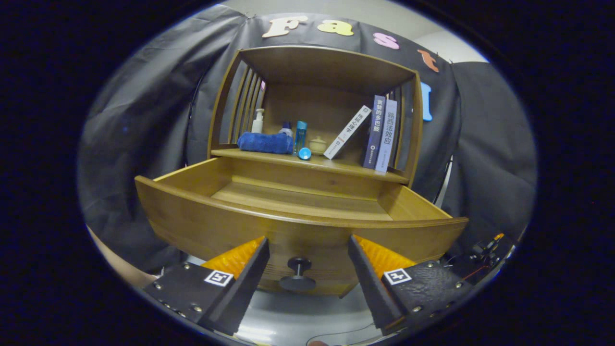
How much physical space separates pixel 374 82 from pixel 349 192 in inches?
19.30

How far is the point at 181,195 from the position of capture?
0.407 feet

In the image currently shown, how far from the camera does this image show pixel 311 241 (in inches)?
5.42

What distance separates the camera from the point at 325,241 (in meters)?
0.138

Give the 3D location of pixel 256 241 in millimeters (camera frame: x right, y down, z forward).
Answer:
(-50, 64, 126)

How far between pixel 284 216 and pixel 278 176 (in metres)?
0.330

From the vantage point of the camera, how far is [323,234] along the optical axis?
0.135m

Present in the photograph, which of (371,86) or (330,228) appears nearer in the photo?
(330,228)

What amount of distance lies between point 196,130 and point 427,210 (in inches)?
37.69

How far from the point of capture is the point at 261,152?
17.66 inches

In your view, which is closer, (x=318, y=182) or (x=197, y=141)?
(x=318, y=182)

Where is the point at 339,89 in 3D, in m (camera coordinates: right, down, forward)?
(0.131, -0.479, 0.608)

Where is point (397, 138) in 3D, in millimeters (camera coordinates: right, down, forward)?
(282, -156, 449)

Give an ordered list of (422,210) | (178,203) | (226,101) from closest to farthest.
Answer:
(178,203) → (422,210) → (226,101)

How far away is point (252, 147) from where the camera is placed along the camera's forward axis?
431 millimetres

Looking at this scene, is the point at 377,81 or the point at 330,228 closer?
the point at 330,228

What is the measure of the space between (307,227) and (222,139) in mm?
771

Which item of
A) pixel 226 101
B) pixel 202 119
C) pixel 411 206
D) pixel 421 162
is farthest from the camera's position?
pixel 421 162

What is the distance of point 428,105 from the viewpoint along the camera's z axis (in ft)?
2.136

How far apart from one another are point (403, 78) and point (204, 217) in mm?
647

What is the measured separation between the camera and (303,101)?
647 mm

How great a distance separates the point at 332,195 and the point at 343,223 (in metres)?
0.342

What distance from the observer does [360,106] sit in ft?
2.120
